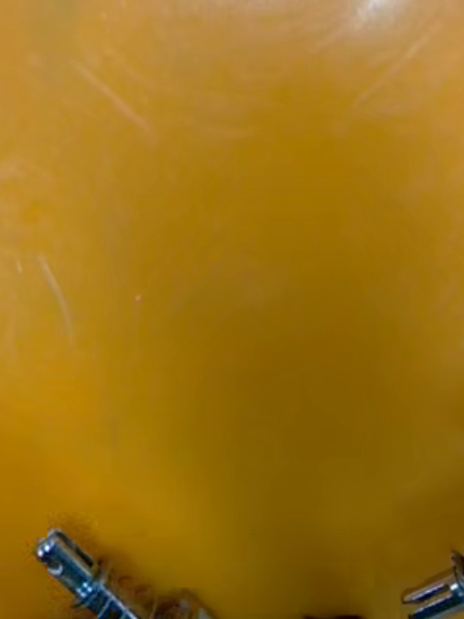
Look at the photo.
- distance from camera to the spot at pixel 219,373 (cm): 8.5
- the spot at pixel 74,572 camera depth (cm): 9.0
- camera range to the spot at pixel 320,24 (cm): 7.2
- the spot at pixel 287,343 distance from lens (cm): 8.3
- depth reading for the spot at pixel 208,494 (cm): 9.1
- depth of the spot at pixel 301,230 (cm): 7.9
